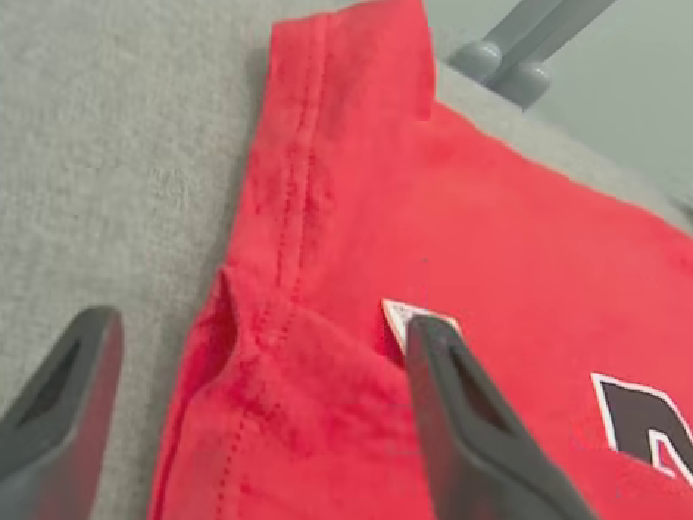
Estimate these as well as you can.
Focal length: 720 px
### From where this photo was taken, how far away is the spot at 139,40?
19.7 cm, roughly.

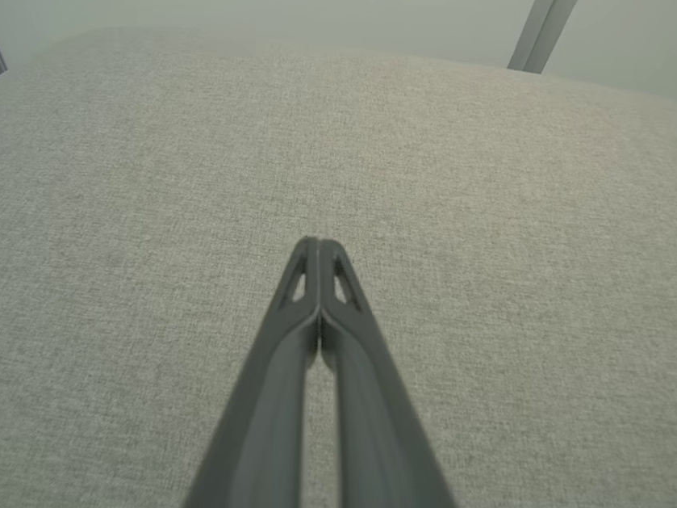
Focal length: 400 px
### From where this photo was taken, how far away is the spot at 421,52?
64.9 cm, roughly.

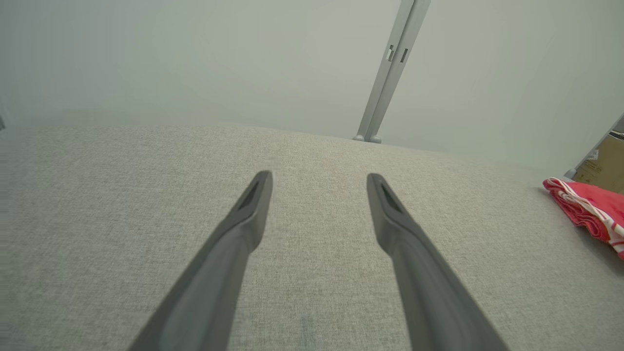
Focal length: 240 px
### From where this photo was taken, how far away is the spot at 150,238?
17.5 cm, roughly.

